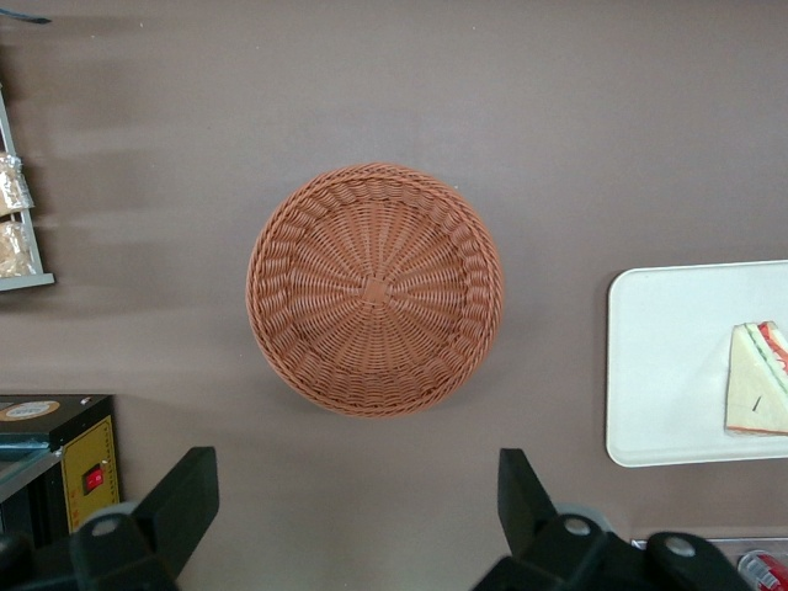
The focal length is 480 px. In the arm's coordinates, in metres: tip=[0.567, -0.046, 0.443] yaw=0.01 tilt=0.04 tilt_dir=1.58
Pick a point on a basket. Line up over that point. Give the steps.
Basket: at (373, 289)
Spot straight below the gripper: (385, 300)
Error right in the picture ≈ -0.015 m
Error up in the picture ≈ 0.013 m
Picture right, in the arm's axes = (cos(yaw), sin(yaw)) = (cos(0.01), sin(0.01)) = (1.000, 0.010)
Picture up, in the arm's axes = (-sin(yaw), cos(yaw)) = (-0.010, 1.000)
Move = error right * picture right + error up * picture up = -0.015 * (1.000, 0.010) + 0.013 * (-0.010, 1.000) = (-0.015, 0.013) m
New position = tip + move = (0.567, -0.046) + (-0.015, 0.013) = (0.552, -0.033) m
Distance to move = sqrt((-0.015)^2 + 0.013^2) = 0.01985 m
Lined up to begin with (within 0.02 m)? 0.01985 < 0.02, so yes
